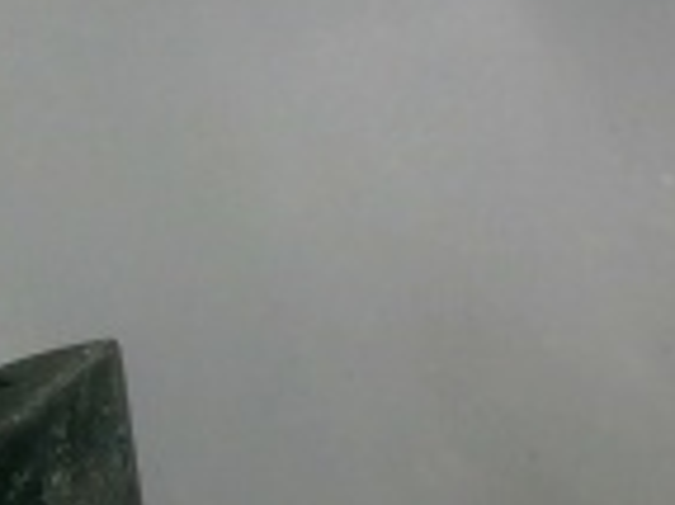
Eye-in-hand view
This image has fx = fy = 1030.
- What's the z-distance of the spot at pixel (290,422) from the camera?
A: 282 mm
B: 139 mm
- B
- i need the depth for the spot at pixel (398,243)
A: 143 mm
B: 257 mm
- A
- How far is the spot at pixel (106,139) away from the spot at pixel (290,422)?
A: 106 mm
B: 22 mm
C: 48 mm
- C
